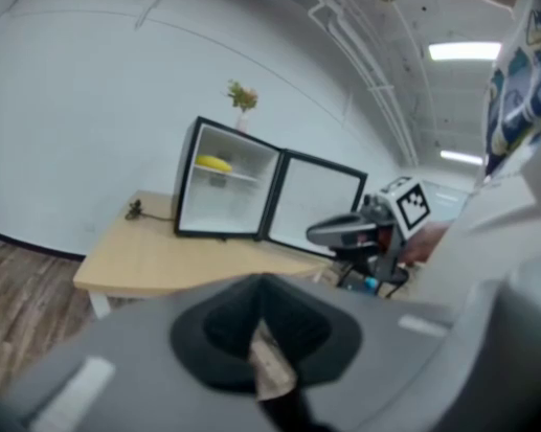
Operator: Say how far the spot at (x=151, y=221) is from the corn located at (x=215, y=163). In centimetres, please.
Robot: approximately 41.2 cm
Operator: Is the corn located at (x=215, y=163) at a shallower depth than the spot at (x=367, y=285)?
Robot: yes
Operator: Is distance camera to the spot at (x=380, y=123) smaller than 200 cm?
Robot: no
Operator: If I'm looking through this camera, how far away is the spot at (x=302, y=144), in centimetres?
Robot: approximately 169.9 cm
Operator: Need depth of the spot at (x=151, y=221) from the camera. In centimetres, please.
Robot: approximately 62.6 cm
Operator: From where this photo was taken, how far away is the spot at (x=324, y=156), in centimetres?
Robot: approximately 197.2 cm
